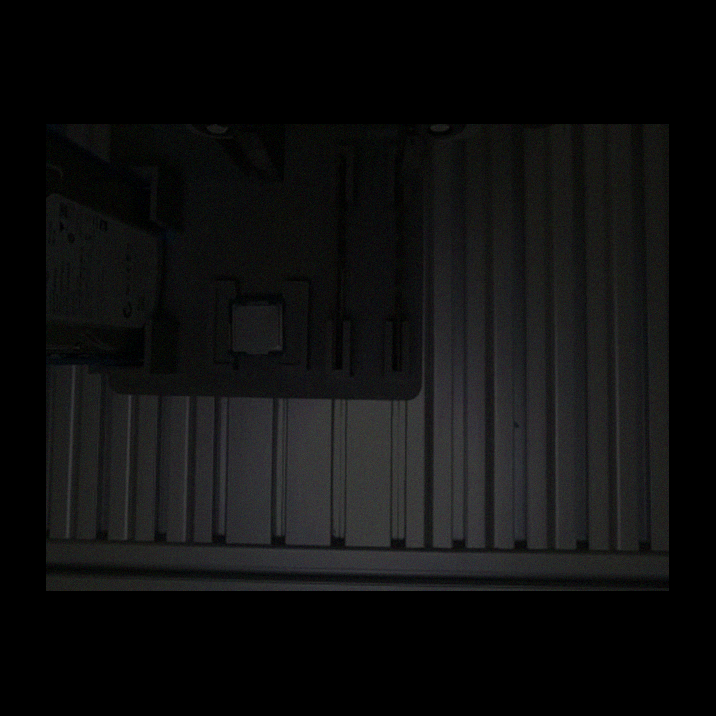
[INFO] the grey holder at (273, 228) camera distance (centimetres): 34
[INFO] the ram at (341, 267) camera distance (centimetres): 33
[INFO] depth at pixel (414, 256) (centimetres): 33
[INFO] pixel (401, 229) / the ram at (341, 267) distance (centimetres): 5
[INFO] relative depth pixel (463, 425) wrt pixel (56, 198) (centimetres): 10
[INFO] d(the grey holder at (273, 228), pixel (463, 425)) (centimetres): 18
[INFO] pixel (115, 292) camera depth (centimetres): 29
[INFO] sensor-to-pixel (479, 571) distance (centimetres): 34
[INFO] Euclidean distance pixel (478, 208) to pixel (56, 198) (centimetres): 24
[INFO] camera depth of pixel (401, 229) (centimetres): 33
